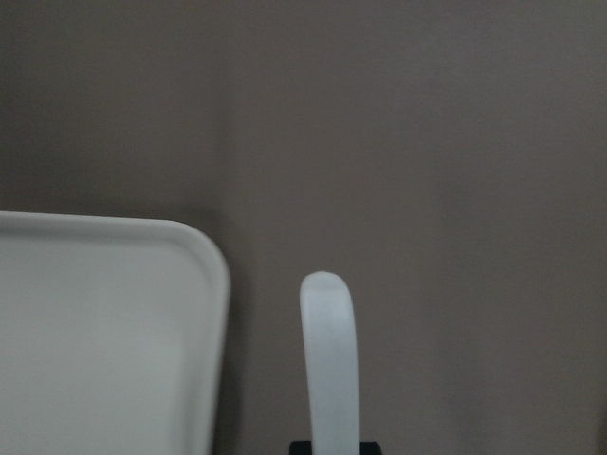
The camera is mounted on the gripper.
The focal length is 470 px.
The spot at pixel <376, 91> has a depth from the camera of 27.0 cm.
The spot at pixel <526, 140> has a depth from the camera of 28.2 cm.
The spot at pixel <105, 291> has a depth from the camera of 24.2 cm.
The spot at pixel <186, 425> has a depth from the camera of 24.4 cm.
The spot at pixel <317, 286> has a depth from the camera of 19.9 cm.
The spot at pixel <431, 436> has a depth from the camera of 26.5 cm.
